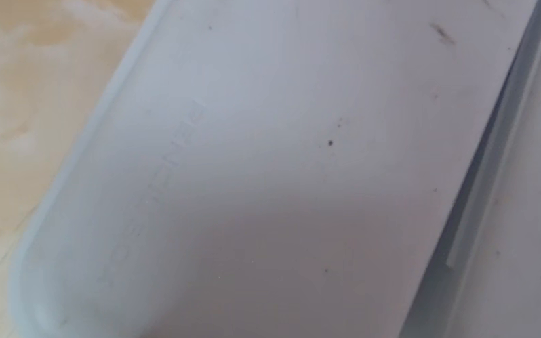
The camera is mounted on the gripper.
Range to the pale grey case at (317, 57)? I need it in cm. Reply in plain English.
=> Looking through the camera, the pale grey case at (317, 57) is about 10.8cm away.
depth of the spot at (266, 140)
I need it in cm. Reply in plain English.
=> The z-distance from the camera to the spot at (266, 140) is 10.5cm.
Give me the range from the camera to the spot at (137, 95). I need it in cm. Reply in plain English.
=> The distance between the camera and the spot at (137, 95) comes out to 10.0cm.
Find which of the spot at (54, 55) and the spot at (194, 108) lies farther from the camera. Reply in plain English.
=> Between the spot at (194, 108) and the spot at (54, 55), the one that lies farther from the camera is the spot at (54, 55).
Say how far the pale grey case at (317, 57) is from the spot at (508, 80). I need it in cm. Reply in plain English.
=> Between the pale grey case at (317, 57) and the spot at (508, 80), the distance is 6.4cm.
